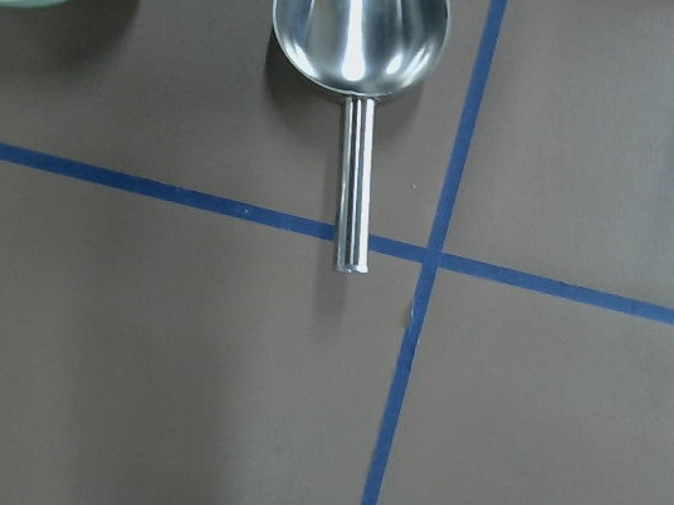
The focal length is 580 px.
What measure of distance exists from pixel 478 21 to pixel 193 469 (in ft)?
1.070

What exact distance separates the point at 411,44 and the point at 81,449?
1.010 ft

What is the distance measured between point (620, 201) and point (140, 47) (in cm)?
31.2

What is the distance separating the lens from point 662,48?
14.39 inches

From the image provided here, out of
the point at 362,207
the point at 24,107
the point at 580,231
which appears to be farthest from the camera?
the point at 580,231

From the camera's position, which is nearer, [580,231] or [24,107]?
[24,107]

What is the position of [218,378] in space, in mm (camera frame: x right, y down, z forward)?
(-72, 76, 356)

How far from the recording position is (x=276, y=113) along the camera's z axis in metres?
0.350

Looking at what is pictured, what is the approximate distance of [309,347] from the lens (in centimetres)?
35.9

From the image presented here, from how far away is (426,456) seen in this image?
368mm

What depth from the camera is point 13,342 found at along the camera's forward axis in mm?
346

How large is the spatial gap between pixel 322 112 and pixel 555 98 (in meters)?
0.147

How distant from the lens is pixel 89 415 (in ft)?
1.154

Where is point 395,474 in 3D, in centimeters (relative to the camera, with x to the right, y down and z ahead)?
(3.7, 13.8, 36.7)

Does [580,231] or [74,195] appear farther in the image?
[580,231]

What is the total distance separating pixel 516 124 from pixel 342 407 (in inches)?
8.15

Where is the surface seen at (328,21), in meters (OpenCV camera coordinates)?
(-0.005, -0.132, 0.330)

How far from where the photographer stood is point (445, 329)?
0.364 meters

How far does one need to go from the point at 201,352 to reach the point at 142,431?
0.193 ft

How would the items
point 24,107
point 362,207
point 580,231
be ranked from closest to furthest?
point 362,207
point 24,107
point 580,231

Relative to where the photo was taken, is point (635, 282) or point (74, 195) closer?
point (74, 195)

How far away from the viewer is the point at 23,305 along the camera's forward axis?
346 millimetres

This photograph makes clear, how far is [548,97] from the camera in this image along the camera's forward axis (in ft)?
1.187
